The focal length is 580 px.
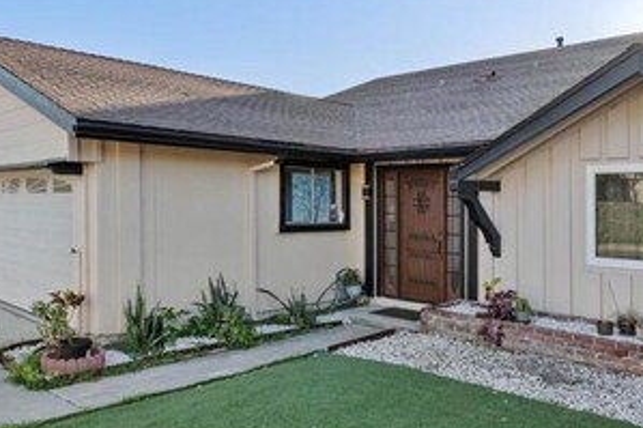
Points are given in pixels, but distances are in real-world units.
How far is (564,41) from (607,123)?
7.22 meters

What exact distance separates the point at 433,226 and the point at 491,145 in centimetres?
260

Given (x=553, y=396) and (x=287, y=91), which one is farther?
(x=287, y=91)

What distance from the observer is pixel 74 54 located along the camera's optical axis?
36.8 feet

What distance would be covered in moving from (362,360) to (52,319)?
3.58 m

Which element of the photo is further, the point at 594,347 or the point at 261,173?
the point at 261,173

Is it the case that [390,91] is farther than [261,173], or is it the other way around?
[390,91]

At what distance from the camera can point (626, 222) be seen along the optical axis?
6467 mm

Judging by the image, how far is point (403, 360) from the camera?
692 cm

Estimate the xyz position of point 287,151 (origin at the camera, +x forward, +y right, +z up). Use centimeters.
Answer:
(936, -47, 102)

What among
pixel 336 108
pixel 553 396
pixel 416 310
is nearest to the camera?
pixel 553 396

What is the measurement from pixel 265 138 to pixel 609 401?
609 centimetres

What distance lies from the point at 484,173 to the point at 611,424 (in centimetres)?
381

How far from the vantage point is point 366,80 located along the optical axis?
1632 centimetres

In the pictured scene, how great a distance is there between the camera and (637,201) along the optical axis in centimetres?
633

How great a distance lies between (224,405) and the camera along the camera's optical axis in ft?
19.0

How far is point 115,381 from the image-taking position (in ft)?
22.8

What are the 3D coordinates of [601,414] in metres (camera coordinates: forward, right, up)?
(4.91, 2.46, -1.75)

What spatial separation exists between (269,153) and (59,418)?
4645mm

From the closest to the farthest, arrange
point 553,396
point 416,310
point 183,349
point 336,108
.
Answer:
point 553,396 < point 183,349 < point 416,310 < point 336,108

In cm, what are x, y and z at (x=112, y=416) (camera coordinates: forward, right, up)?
(585, -177, -175)

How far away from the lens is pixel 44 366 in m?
7.27

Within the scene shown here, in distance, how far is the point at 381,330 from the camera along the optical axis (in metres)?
8.47
